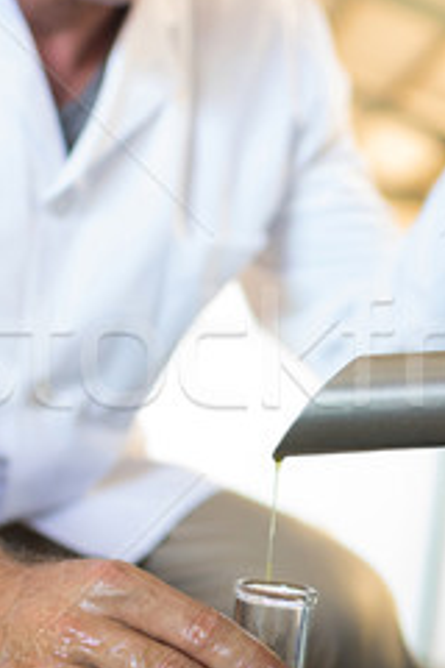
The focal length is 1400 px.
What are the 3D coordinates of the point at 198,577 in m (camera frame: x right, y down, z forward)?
(-0.02, 0.20, 1.15)

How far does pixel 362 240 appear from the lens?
1372mm

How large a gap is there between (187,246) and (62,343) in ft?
0.50

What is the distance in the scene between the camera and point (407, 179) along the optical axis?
24.5ft

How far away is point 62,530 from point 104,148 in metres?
0.32

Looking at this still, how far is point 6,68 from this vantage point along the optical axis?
1147 mm

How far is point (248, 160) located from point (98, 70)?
0.57 feet

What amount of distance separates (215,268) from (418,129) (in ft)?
18.8

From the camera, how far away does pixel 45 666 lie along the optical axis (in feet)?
2.03

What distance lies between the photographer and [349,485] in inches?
153

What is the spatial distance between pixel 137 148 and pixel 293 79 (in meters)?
0.23

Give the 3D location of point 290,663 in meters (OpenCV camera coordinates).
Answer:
(0.03, 0.15, 0.64)

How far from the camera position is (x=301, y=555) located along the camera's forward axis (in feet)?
3.82

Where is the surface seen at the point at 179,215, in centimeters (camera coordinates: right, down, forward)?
(-4, -10, 125)

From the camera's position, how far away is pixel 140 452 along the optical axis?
1.32m

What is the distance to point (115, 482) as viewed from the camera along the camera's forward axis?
4.05 ft

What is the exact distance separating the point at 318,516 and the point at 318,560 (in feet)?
7.48

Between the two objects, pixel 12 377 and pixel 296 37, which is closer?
pixel 12 377

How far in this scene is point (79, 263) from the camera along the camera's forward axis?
3.89ft

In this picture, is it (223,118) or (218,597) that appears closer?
(218,597)
